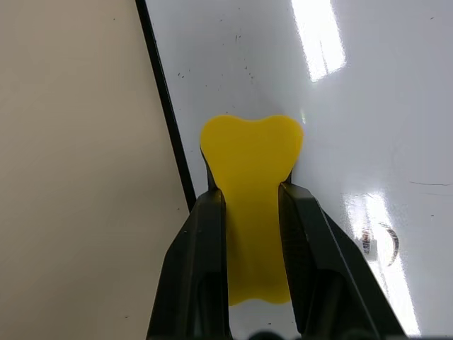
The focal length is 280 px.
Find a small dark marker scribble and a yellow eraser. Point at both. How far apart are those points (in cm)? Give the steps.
Small dark marker scribble: at (386, 240), depth ≈ 11.1 cm
Yellow eraser: at (251, 183), depth ≈ 9.3 cm
Difference across the image ≈ 6.1 cm
Depth difference = 11.1 - 9.3 = 1.8 cm
Distance = sqrt(difference across the image^2 + depth difference^2) = sqrt(6.1^2 + 1.8^2) = 6.4 cm
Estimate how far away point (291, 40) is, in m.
0.110
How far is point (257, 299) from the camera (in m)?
0.093
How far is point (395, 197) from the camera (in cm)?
10.9
